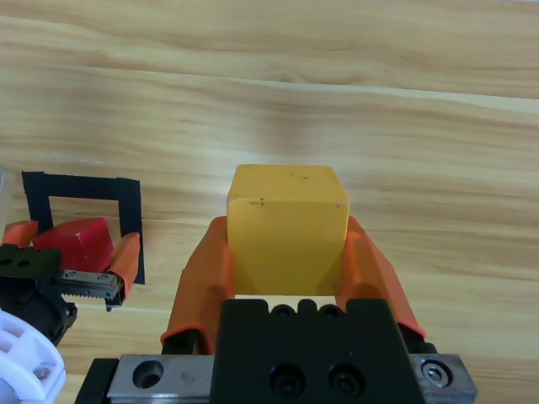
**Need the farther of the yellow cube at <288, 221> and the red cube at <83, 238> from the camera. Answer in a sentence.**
Of the yellow cube at <288, 221> and the red cube at <83, 238>, the one farther from the camera is the red cube.

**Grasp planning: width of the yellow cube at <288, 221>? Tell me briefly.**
For the yellow cube at <288, 221>, the width is 4.1 centimetres.

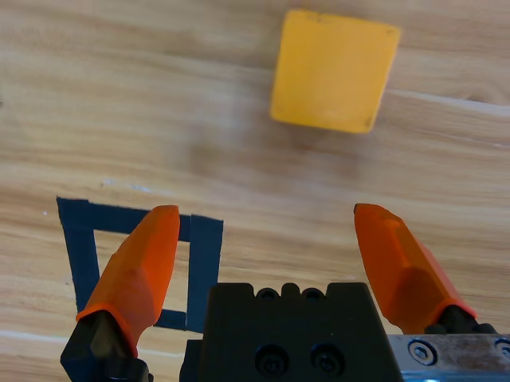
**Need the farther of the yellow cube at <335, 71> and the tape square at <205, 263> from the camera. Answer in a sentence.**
Of the yellow cube at <335, 71> and the tape square at <205, 263>, the one farther from the camera is the tape square.

